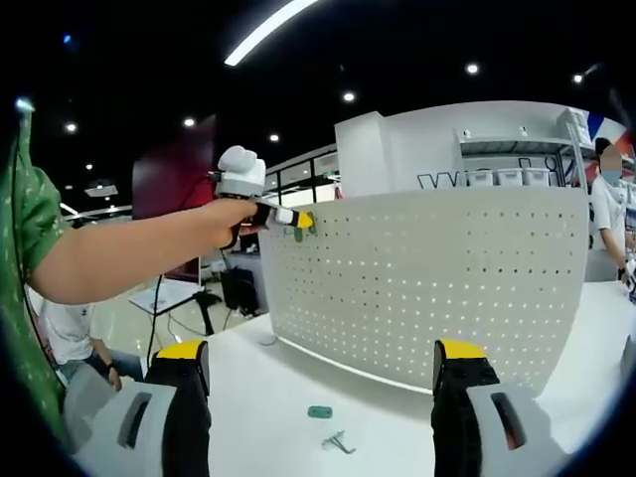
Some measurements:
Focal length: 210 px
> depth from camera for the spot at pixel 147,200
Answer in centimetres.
about 69.6 centimetres
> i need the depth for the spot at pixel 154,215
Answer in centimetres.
about 69.5 centimetres
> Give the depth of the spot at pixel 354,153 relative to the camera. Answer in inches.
about 105.4 inches
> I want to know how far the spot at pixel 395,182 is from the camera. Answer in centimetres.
about 260.1 centimetres
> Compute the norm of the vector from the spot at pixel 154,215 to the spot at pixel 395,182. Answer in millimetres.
about 2659 millimetres
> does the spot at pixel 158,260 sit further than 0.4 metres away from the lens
no
